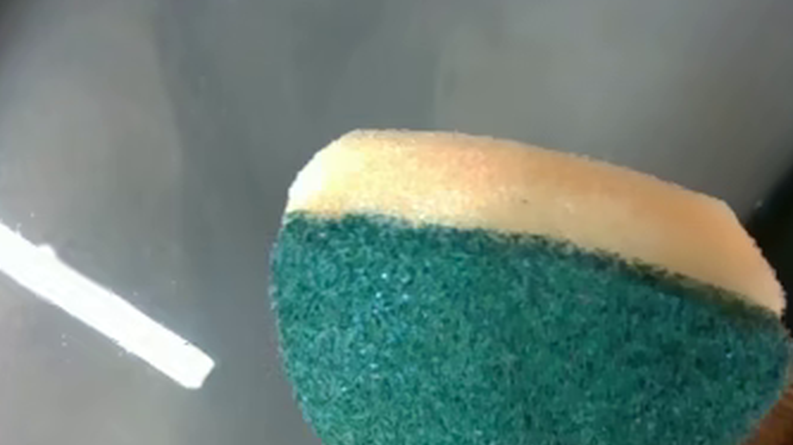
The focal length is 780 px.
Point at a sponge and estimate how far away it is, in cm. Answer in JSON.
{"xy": [527, 298], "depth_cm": 8.0}
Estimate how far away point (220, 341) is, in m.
0.194
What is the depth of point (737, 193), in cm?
17.7
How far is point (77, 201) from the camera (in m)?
0.183
